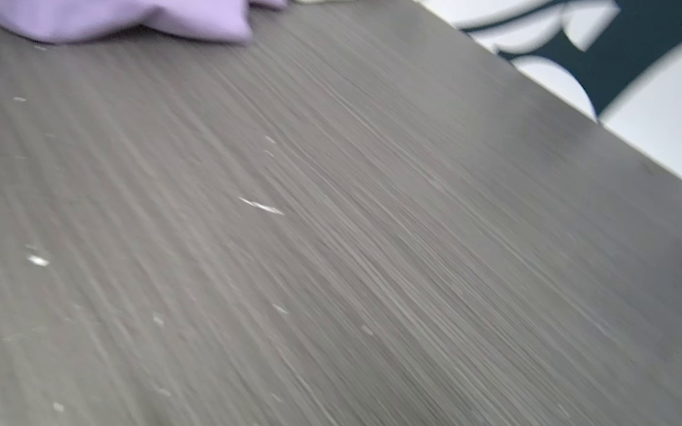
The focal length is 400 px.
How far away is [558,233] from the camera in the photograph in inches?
11.83

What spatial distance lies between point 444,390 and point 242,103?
0.204m

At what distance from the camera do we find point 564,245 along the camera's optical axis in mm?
294

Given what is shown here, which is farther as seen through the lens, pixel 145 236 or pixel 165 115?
pixel 165 115

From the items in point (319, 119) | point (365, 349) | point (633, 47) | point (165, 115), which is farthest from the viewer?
point (633, 47)

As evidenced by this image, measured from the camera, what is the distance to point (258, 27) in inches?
13.88

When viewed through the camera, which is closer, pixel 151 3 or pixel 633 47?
pixel 151 3

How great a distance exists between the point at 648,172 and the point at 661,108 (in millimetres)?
75

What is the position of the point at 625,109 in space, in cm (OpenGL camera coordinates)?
(24.3, 8.3, -45.1)

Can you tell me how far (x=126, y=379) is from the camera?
5.33 inches

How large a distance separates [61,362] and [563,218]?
0.313 m

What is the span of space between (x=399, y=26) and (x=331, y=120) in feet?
0.624

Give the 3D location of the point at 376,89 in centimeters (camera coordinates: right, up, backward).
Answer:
(2.3, 9.1, -34.6)

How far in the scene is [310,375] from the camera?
0.168 m

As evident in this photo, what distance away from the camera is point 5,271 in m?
0.140

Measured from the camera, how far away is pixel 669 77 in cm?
42.9

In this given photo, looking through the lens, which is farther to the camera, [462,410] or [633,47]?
[633,47]

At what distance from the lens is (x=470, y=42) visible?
46.9cm

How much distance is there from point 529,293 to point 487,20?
339 millimetres

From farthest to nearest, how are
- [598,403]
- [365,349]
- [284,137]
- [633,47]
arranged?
[633,47], [284,137], [598,403], [365,349]

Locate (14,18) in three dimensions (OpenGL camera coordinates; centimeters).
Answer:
(-21.5, 12.4, -22.8)

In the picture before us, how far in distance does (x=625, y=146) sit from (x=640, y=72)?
0.070 metres

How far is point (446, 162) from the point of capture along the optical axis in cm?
31.0
